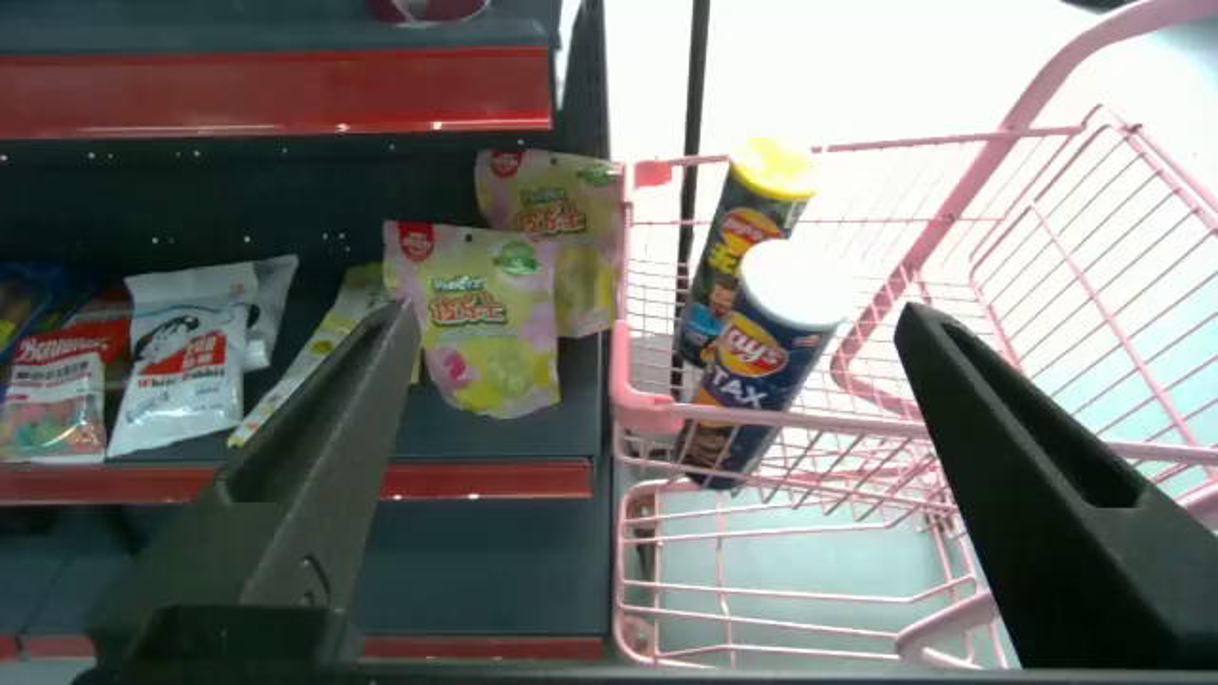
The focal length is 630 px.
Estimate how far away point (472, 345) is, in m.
0.614
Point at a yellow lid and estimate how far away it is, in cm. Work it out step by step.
Position in the image: (771, 168)
Opposite edges: (732, 154), (811, 182)
Apparent size = sqrt((811 - 732)**2 + (182 - 154)**2) = 84 px
Real size ~ 5.9 cm
Distance from the camera = focal length * real size / apparent size = 630 * 5.9 / 84 = 44.2 cm
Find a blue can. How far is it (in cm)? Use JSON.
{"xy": [781, 324], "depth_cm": 35.2}
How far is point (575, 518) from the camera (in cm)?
100.4
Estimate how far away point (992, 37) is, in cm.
245.1
